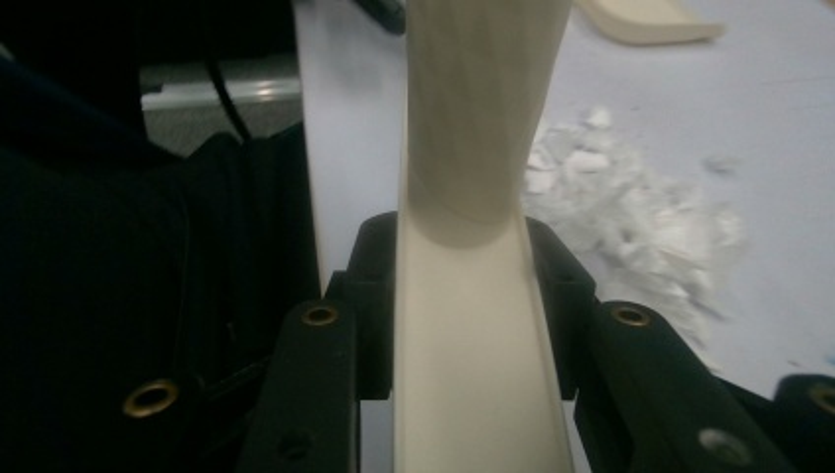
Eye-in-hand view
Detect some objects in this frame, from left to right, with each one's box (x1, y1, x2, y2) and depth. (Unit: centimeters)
1. black plastic object: [236, 300, 358, 473], 6.4 cm
2. beige plastic tray: [394, 0, 571, 473], 8.9 cm
3. crumpled white paper: [522, 106, 746, 369], 22.6 cm
4. black plastic object: [575, 302, 794, 473], 6.7 cm

